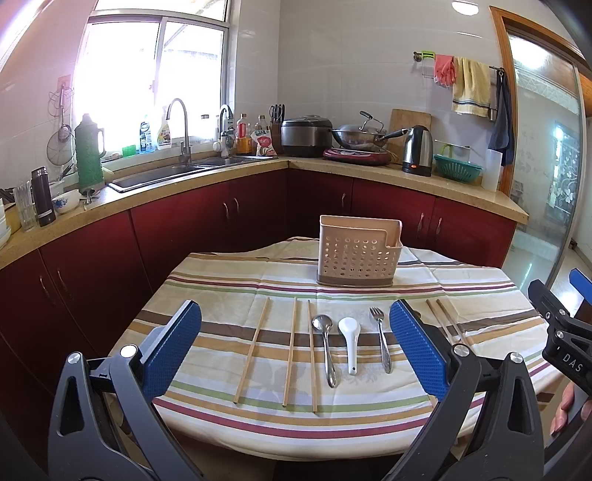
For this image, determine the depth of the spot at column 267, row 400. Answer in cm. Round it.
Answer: 26 centimeters, roughly.
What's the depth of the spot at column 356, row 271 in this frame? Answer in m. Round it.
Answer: The depth is 0.49 meters.
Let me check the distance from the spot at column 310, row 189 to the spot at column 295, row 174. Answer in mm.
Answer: Best guess: 110 millimeters.
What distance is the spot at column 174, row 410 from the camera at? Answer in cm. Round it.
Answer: Roughly 22 centimeters.
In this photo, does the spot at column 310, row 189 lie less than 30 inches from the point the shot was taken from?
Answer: No
